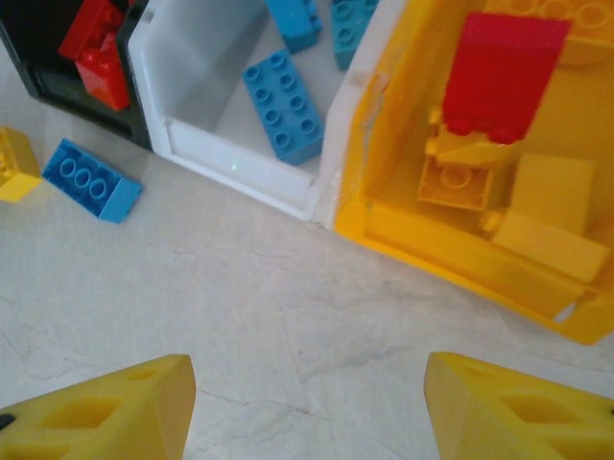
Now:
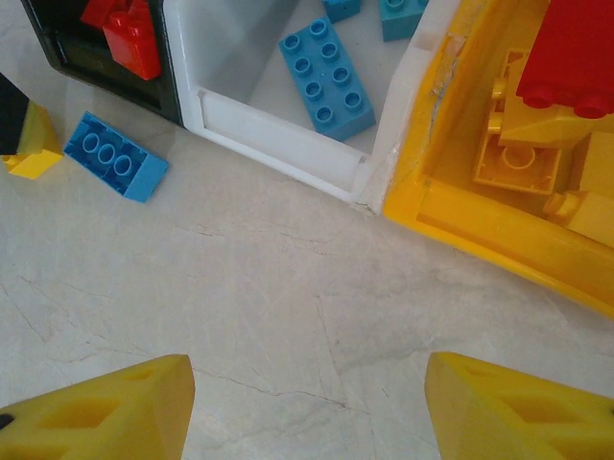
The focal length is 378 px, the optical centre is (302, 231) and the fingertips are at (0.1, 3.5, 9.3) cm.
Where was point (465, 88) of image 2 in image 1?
[402, 116]
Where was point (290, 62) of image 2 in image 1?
[251, 92]
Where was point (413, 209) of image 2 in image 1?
[360, 227]
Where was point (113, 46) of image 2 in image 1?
[86, 79]
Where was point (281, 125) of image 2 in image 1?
[239, 151]
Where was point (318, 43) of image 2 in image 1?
[277, 74]
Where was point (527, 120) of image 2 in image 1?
[457, 144]
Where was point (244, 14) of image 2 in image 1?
[206, 50]
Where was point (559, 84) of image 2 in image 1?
[475, 115]
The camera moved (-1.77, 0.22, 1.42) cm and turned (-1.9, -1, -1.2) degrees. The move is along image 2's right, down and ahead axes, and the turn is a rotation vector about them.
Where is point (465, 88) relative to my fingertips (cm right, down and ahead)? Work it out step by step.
Same point in image 1: (402, 116)
Lens distortion: small
Without the rotation = (402, 116) rotated by (1.9, 1, 1.2) degrees = (413, 104)
Shift in x = 413 − 465 = -52 px
Pixels from centre = 413 − 302 = 111 px
Depth = (focal length × move right − pixels from centre × move ahead) / shift = (378 × (-1.77) − 111 × 1.42) / (-52) = (-669.06 − 157.62) / (-52) = -826.68 / (-52) = 15.9 cm
Right of the camera = (x − centre x) × depth / focal length = (465 − 302) × 15.9 / 378 = 6.9 cm
Down from the camera = (y − centre y) × depth / focal length = (88 − 231) × 15.9 / 378 = -6.0 cm
From the fingertips = (right, down, depth) − fingertips = (6.9, -6.0, 15.9) − (0.1, 3.5, 9.3) = (6.8, -9.5, 6.6) cm
Is that point where the fingertips would close? no
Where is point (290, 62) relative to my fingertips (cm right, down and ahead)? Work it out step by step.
Same point in image 1: (251, 92)
Lens distortion: small
Without the rotation = (251, 92) rotated by (1.9, 1, 1.2) degrees = (260, 77)
Shift in x = 260 − 290 = -30 px
Pixels from centre = 260 − 302 = -42 px
Depth = (focal length × move right − pixels from centre × move ahead) / shift = (378 × (-1.77) − (-42) × 1.42) / (-30) = (-669.06 − (-59.64)) / (-30) = -609.42 / (-30) = 20.3 cm
Right of the camera = (x − centre x) × depth / focal length = (290 − 302) × 20.3 / 378 = -0.6 cm
Down from the camera = (y − centre y) × depth / focal length = (62 − 231) × 20.3 / 378 = -9.1 cm
From the fingertips = (right, down, depth) − fingertips = (-0.6, -9.1, 20.3) − (0.1, 3.5, 9.3) = (-0.7, -12.6, 11.0) cm
Is that point where the fingertips would close? no
